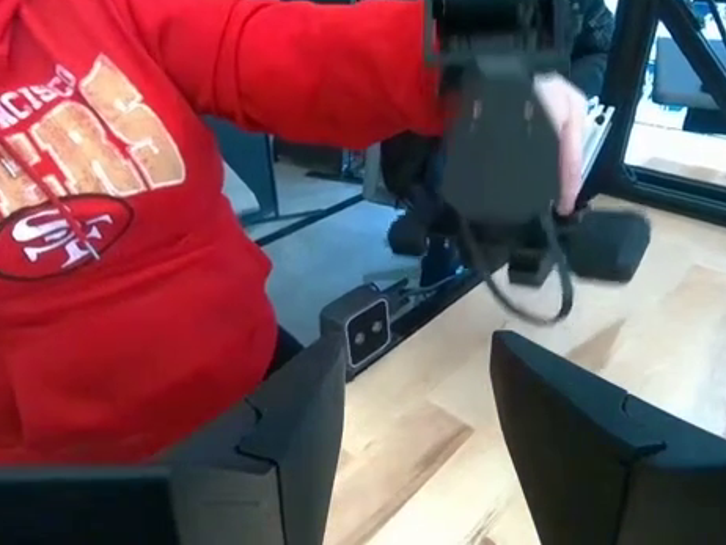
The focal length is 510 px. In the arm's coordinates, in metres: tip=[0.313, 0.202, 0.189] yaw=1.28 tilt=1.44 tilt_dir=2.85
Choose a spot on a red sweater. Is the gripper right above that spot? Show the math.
Red sweater: pixel (55, 215)
Spot straight below the gripper: below the image
Error right in the image ≈ -0.225 m
Error up in the image ≈ 0.223 m
Image right, in the arm's axes = (cos(yaw), sin(yaw)) = (cos(1.28), sin(1.28)) = (0.287, 0.958)
Image up, in the arm's axes = (-sin(yaw), cos(yaw)) = (-0.958, 0.287)
Move = error right × image right + error up × image up = -0.225 × (0.287, 0.958) + 0.223 × (-0.958, 0.287) = (-0.278, -0.152) m
Goal = tip + move = (0.313, 0.202) + (-0.278, -0.152) = (0.035, 0.050) m
Distance to move = √((-0.278)² + (-0.152)²) = 0.317 m
Lined up (within 0.02 m)? 0.317 ≥ 0.02, so no
